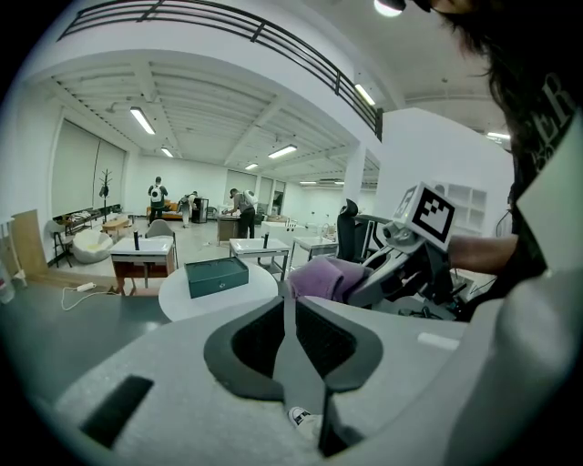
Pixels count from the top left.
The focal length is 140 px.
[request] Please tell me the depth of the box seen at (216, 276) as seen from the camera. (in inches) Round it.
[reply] In camera coordinates, the box seen at (216, 276) has a depth of 19 inches.
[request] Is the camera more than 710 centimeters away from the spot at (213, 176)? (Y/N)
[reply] N
